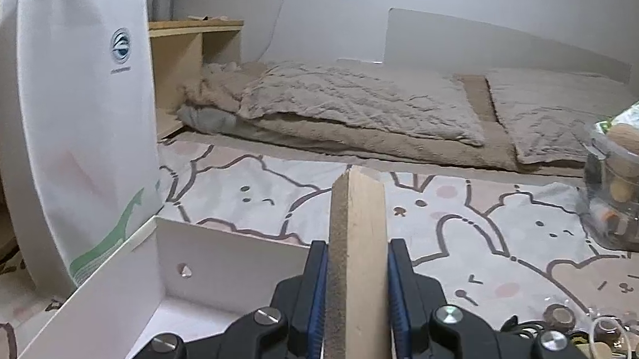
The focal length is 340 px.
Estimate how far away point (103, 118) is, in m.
0.315
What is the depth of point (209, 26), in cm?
94.2
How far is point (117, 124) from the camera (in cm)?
34.3
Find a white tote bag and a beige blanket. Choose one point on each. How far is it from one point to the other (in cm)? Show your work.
White tote bag: at (62, 104), depth ~ 25.5 cm
Beige blanket: at (421, 104), depth ~ 93.9 cm
Offset across the image ~ 50.1 cm
Depth offset = 93.9 - 25.5 = 68.4 cm
Straight-line distance = sqrt(offset across the image**2 + depth offset**2) = sqrt(50.1**2 + 68.4**2) = 84.8 cm
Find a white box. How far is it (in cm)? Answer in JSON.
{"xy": [140, 295], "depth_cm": 29.2}
